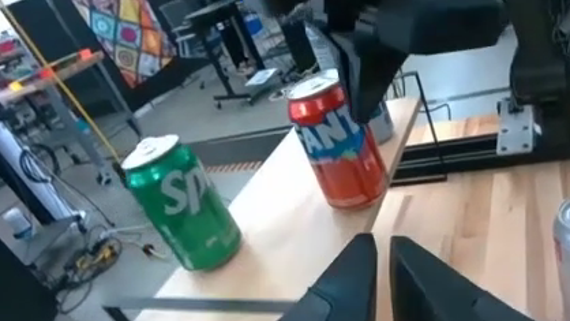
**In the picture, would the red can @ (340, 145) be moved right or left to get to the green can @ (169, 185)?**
Left.

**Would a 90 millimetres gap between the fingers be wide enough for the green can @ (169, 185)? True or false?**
True.

